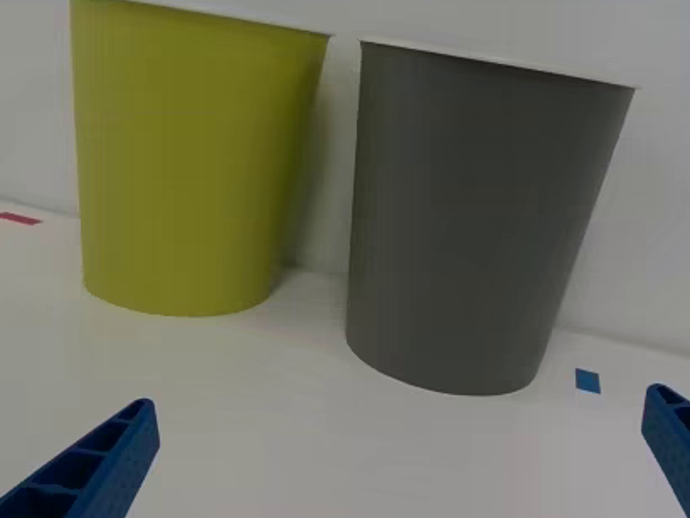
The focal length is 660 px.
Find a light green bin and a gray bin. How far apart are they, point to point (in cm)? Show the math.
Light green bin: pixel (189, 160), depth ≈ 46.8 cm
Gray bin: pixel (470, 216), depth ≈ 42.2 cm
Offset across the image ≈ 19.8 cm
Depth offset = 46.8 − 42.2 = 4.6 cm
Distance = √(offset across the image² + depth offset²) = √(19.8² + 4.6²) = 20.3 cm
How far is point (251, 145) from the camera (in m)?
0.483
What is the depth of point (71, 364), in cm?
41.7
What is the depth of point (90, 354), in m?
0.433
